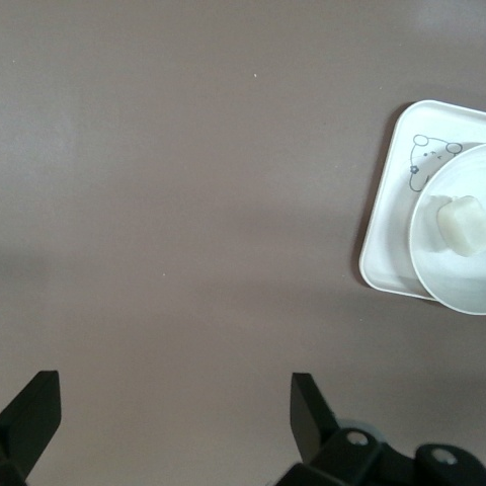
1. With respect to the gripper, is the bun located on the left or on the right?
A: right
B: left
A
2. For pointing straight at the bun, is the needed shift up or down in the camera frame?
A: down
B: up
B
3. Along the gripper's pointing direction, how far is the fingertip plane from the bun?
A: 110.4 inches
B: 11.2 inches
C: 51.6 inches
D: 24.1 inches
B
